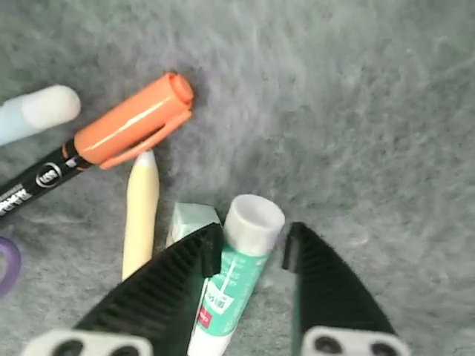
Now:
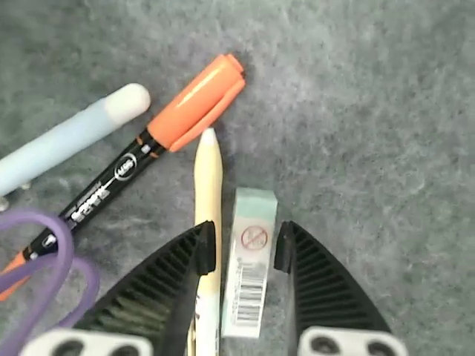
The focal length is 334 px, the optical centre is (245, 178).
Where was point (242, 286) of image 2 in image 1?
hidden
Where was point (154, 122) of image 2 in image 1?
[82, 136]
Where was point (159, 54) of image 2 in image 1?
[96, 52]
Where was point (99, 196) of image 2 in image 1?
[20, 197]
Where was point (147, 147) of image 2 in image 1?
[73, 161]
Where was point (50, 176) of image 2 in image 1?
out of view
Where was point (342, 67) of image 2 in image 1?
[310, 110]
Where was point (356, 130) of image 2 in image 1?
[312, 174]
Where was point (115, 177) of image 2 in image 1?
[37, 183]
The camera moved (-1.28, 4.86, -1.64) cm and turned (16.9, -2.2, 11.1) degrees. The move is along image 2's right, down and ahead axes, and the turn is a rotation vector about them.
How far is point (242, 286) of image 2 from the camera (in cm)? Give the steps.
Same point in image 1: hidden, so can't triangulate
Depth by eye ≈ 13.1 cm
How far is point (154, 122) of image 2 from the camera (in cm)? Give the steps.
Same point in image 1: (82, 136)
Lens distortion: small
Without the rotation = (82, 136) rotated by (-16.9, 2.2, -11.1) degrees = (99, 266)
Disparity in y = 266 - 122 = 144 px
Pixels from centre = 266 - 178 = 88 px
Depth = (focal length · move down - pixels from centre · move ahead) / disparity = (334 · 4.86 - 88 · (-1.64)) / 144 = (1623.24 - (-144.32)) / 144 = 1767.56 / 144 = 12.3 cm
